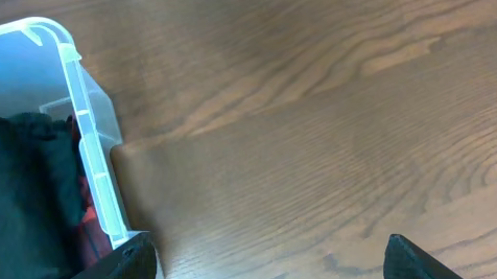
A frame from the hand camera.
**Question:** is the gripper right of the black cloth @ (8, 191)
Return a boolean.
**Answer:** true

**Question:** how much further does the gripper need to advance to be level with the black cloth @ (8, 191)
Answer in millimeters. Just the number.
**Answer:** 144

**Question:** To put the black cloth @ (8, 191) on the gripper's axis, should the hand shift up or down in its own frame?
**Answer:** down

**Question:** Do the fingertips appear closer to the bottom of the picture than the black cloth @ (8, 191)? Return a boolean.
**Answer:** true

